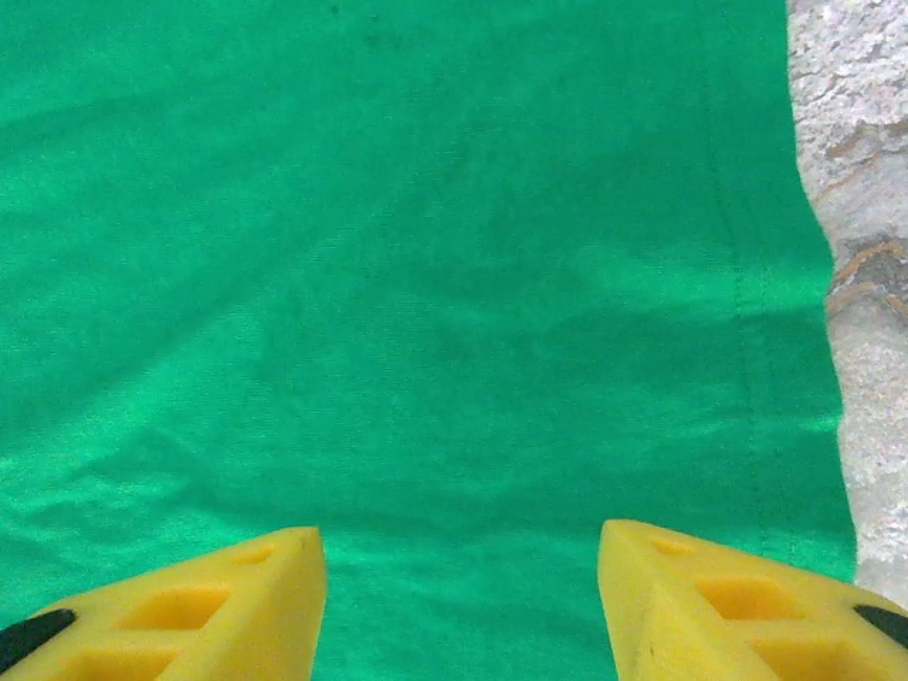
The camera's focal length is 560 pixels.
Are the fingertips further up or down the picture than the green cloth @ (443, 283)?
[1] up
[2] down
2
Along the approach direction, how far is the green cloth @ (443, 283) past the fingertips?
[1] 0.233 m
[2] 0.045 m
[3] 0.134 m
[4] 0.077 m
4
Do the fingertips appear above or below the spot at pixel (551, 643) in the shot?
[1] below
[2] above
2
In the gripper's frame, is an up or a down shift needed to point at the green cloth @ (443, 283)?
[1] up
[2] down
1
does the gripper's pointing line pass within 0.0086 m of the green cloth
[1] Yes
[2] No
2
